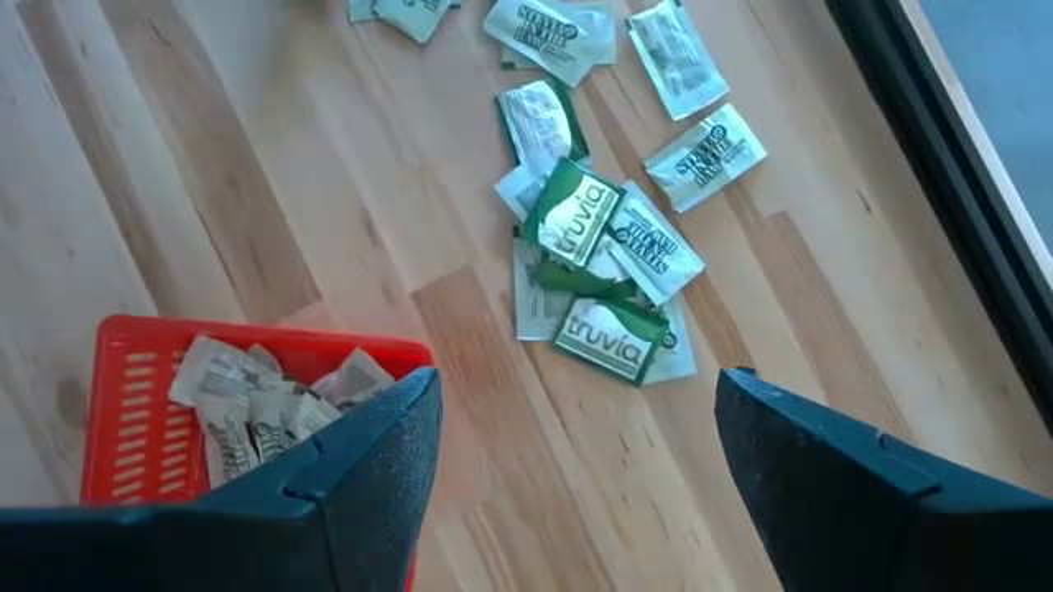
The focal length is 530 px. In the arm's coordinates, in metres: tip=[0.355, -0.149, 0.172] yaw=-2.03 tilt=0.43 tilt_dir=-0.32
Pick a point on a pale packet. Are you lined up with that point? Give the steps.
Pale packet: at (655, 255)
Where the gripper would land: (575, 354)
Gap right in the image ≈ 0.043 m
Gap up in the image ≈ 0.053 m
Image right, in the arm's axes = (cos(yaw), sin(yaw)) = (cos(-2.03), sin(-2.03)) = (-0.443, -0.896)
Image up, in the arm's axes = (-sin(yaw), cos(yaw)) = (0.896, -0.443)
Move = gap right × image right + gap up × image up = 0.043 × (-0.443, -0.896) + 0.053 × (0.896, -0.443) = (0.028, -0.062) m
Target = tip + move = (0.355, -0.149) + (0.028, -0.062) = (0.383, -0.211) m
Length of the move = √(0.028² + (-0.062)²) = 0.068 m
Lined up (within 0.02 m)? 0.068 ≥ 0.02, so no
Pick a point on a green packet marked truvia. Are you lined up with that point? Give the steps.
Green packet marked truvia: at (612, 334)
Where the gripper would land: (575, 354)
Gap right in the image ≈ 0.020 m
Gap up in the image ≈ 0.010 m
Image right, in the arm's axes = (cos(yaw), sin(yaw)) = (cos(-2.03), sin(-2.03)) = (-0.443, -0.896)
Image up, in the arm's axes = (-sin(yaw), cos(yaw)) = (0.896, -0.443)
Move = gap right × image right + gap up × image up = 0.020 × (-0.443, -0.896) + 0.010 × (0.896, -0.443) = (0.000, -0.022) m
Target = tip + move = (0.355, -0.149) + (0.000, -0.022) = (0.355, -0.171) m
Length of the move = √(0.000² + (-0.022)²) = 0.022 m
Lined up (within 0.02 m)? 0.022 ≥ 0.02, so no
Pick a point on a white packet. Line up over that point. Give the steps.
White packet: at (718, 150)
Where the gripper would land: (575, 354)
Gap right in the image ≈ 0.076 m
Gap up in the image ≈ 0.108 m
Image right, in the arm's axes = (cos(yaw), sin(yaw)) = (cos(-2.03), sin(-2.03)) = (-0.443, -0.896)
Image up, in the arm's axes = (-sin(yaw), cos(yaw)) = (0.896, -0.443)
Move = gap right × image right + gap up × image up = 0.076 × (-0.443, -0.896) + 0.108 × (0.896, -0.443) = (0.063, -0.116) m
Target = tip + move = (0.355, -0.149) + (0.063, -0.116) = (0.418, -0.265) m
Length of the move = √(0.063² + (-0.116)²) = 0.132 m
Already lined up (within 0.02 m)? 0.132 ≥ 0.02, so no
